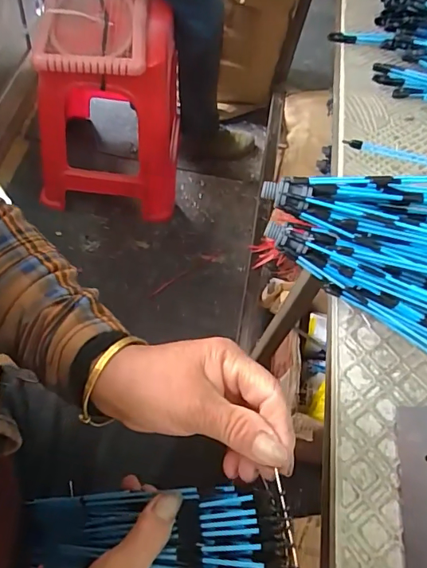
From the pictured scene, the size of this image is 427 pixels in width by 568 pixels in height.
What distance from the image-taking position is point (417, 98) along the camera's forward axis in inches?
21.56

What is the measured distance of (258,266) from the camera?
1181mm

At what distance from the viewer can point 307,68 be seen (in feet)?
6.294

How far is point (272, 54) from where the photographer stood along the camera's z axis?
1456 millimetres

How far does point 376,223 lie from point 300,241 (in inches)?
2.23

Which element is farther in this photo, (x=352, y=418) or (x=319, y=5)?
(x=319, y=5)

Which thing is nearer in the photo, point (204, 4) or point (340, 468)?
point (340, 468)

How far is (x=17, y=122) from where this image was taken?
1441 mm

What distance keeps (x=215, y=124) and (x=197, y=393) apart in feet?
4.319

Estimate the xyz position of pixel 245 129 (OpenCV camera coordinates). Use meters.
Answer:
(0.103, -0.528, 1.597)

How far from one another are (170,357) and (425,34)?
1.655 feet

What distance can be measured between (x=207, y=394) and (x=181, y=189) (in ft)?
4.009

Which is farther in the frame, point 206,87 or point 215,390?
point 206,87

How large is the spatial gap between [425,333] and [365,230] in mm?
95

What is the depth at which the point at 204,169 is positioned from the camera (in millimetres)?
1510

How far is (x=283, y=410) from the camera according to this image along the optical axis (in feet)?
0.851

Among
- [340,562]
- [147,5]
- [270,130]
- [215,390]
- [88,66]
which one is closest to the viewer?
[215,390]

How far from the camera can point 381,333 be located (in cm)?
38.9

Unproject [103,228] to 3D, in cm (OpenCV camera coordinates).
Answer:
(-32.0, -15.9, 130.7)

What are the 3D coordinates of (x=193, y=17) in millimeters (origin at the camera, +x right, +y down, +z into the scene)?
(-53, -640, 1118)

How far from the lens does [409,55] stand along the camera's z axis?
542 millimetres

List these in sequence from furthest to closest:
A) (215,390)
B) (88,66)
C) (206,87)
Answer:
(206,87) > (88,66) > (215,390)

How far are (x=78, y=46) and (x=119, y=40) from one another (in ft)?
0.302
